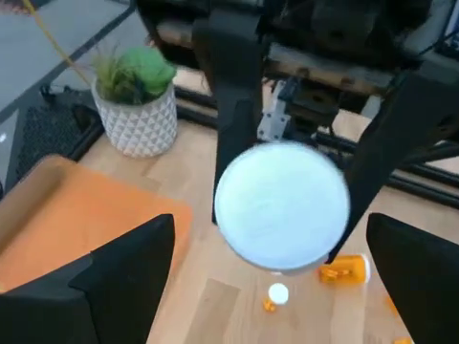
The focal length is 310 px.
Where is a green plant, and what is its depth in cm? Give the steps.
Position in the image: (137, 73)
Opposite edges: (97, 82), (175, 70)
Apparent size = √((175 - 97)² + (82 - 70)²) = 79 px
Real size ≈ 12.2 cm
Depth = focal length × real size / apparent size = 310 × 12.2 / 79 = 47.9 cm
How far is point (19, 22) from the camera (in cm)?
215.3
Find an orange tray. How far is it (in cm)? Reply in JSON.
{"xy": [68, 209], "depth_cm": 49.6}
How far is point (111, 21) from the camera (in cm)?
226.9
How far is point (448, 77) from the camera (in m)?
0.114
